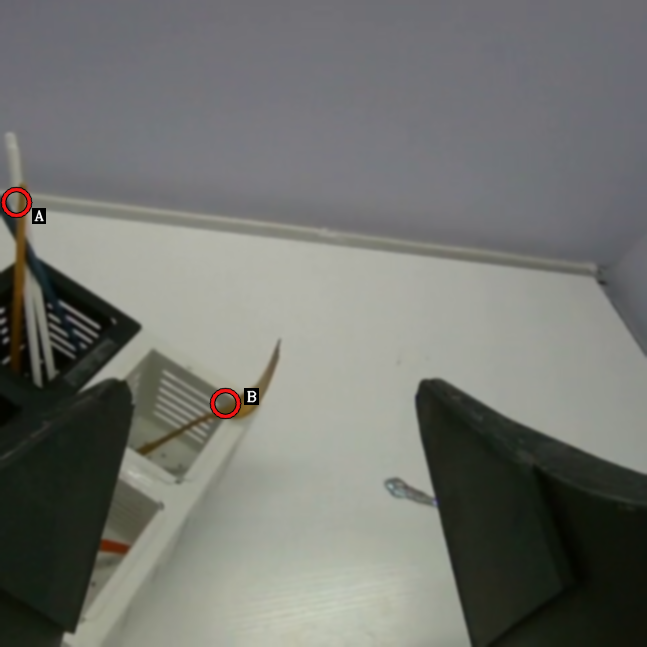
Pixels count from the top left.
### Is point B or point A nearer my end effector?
It would be point B.

